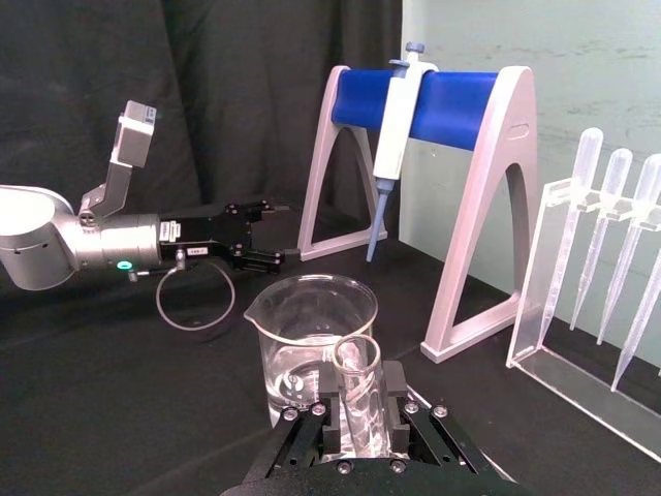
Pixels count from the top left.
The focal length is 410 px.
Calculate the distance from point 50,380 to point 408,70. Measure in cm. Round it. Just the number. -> 48
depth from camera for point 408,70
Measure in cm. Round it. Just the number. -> 40
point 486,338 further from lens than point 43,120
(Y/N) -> N.
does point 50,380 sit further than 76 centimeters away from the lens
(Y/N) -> N.
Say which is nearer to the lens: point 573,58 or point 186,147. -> point 573,58
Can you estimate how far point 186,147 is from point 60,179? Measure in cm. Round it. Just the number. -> 23
